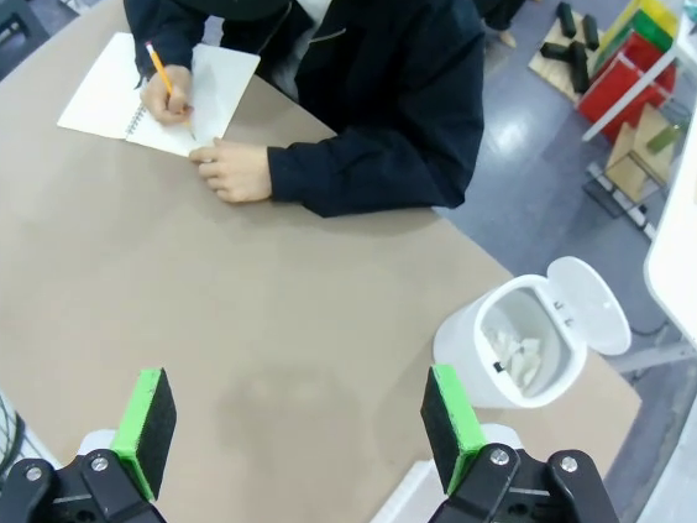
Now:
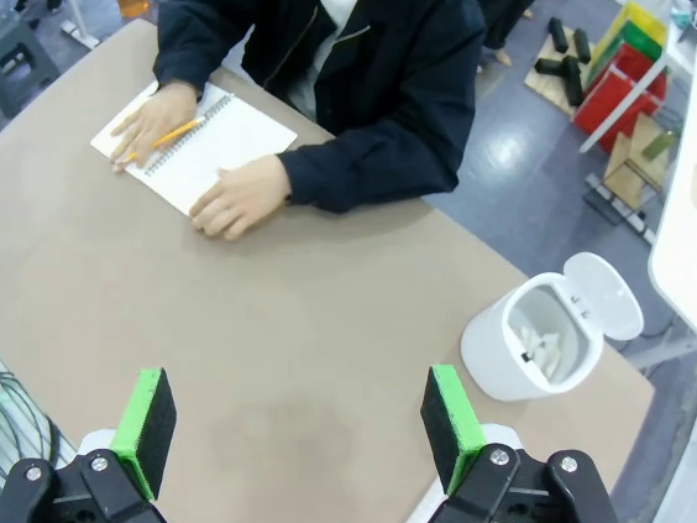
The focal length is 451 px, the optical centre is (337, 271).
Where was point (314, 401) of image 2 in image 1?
[272, 398]
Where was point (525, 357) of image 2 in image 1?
[498, 367]
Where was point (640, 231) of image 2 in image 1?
[641, 226]
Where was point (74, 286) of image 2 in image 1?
[36, 267]
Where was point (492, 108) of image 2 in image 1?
[493, 90]
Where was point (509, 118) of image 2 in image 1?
[511, 101]
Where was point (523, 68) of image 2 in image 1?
[528, 51]
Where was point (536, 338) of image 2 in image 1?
[515, 343]
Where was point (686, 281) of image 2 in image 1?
[684, 286]
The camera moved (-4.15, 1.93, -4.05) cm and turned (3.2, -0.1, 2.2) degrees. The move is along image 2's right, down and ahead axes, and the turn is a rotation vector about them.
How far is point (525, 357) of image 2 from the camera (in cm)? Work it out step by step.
In image 1: (498, 367)
Lens distortion: too large to triangulate
Depth ≈ 46.8 cm
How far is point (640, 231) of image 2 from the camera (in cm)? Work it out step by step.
In image 1: (641, 226)
Lens distortion: too large to triangulate
Depth ≈ 175.7 cm
